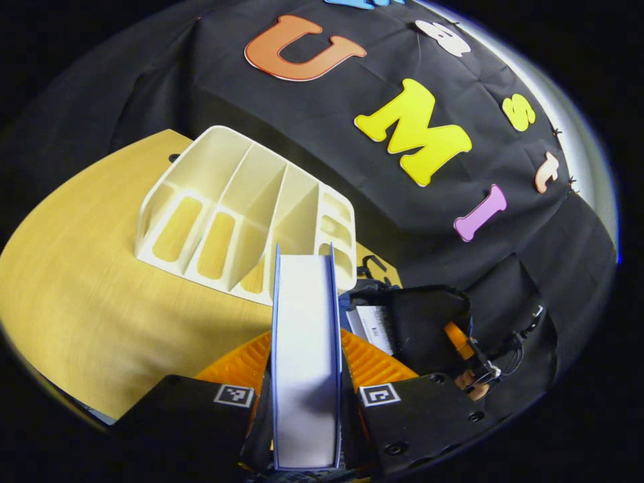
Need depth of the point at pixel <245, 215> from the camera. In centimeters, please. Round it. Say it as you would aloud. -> forty-four centimetres
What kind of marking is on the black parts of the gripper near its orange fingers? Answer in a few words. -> Black-and-white square markers
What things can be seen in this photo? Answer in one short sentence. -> A gripper holding a book-like object, a cream divided tray on a wooden surface, black cloth with colourful letters, and some cables.
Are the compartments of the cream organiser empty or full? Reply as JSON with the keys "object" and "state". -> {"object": "cream organiser", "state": "empty"}
